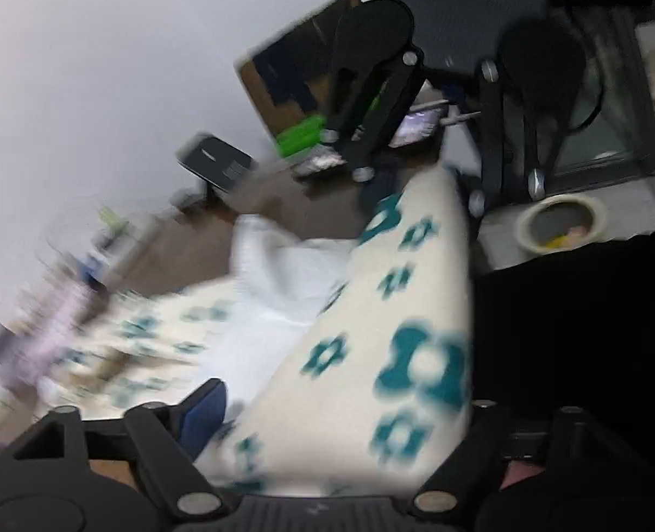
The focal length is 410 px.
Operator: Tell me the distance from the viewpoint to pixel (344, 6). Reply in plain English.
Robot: The camera is 77.1 centimeters from pixel (344, 6).
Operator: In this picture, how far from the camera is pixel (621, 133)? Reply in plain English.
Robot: The camera is 107.0 centimeters from pixel (621, 133).
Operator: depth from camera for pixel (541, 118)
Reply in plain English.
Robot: About 14.0 centimeters.
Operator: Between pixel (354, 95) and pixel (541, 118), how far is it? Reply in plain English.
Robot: I get 8.3 centimeters.
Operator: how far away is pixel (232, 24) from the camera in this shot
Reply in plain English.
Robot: It's roughly 107.8 centimeters from the lens.
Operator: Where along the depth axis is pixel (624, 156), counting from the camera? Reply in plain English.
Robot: The depth is 105.3 centimeters.
